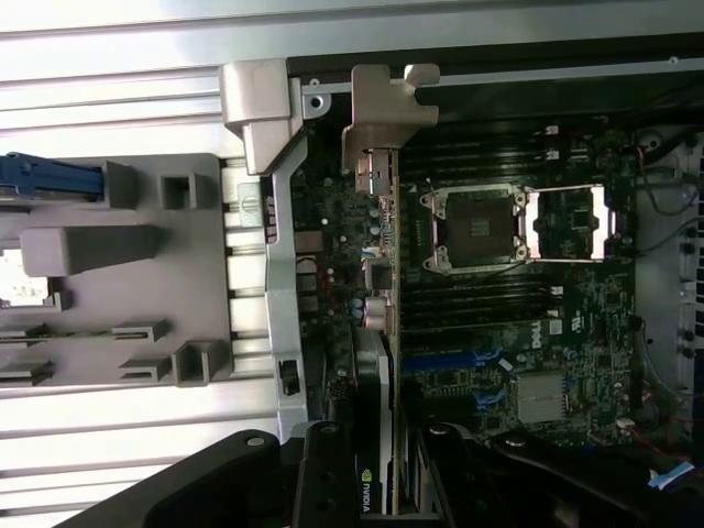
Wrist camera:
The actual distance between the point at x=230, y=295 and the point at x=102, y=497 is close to 24 cm.
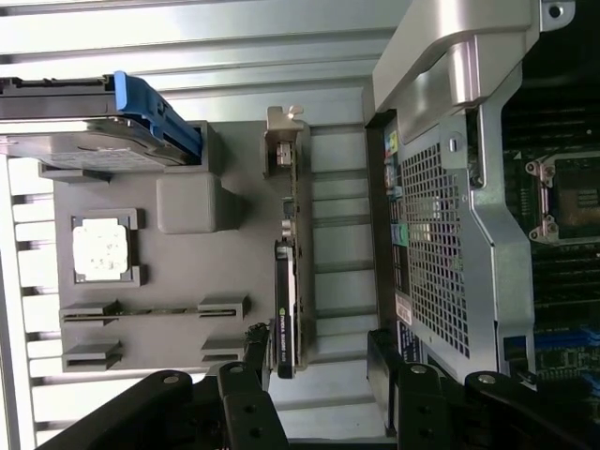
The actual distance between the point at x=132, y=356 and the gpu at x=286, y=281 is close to 17 cm.
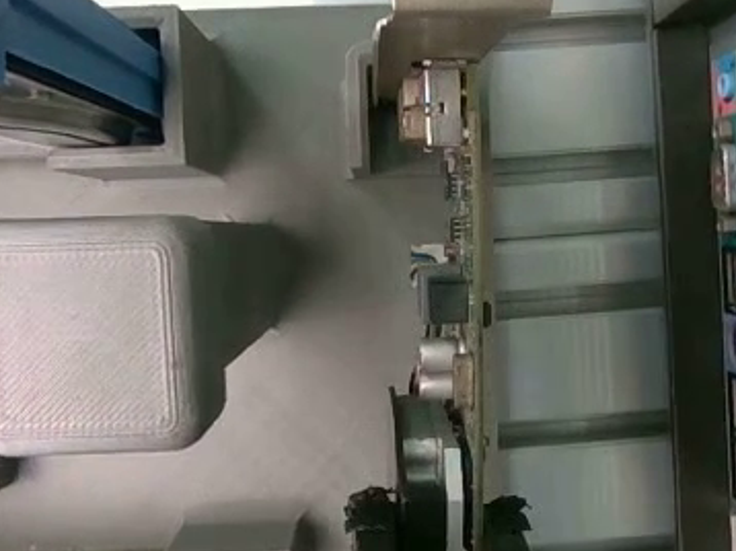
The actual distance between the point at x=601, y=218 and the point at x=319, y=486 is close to 12 cm.
